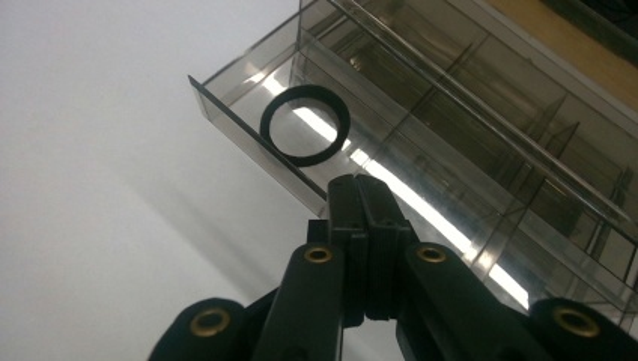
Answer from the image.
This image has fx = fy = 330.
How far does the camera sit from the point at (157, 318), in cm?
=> 18.4 cm.
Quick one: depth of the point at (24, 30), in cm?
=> 23.7 cm.
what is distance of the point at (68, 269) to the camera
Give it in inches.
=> 7.3 in.
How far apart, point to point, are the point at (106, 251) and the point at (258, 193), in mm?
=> 96 mm.
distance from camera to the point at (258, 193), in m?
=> 0.222 m.
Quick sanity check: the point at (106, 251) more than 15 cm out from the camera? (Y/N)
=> Y.
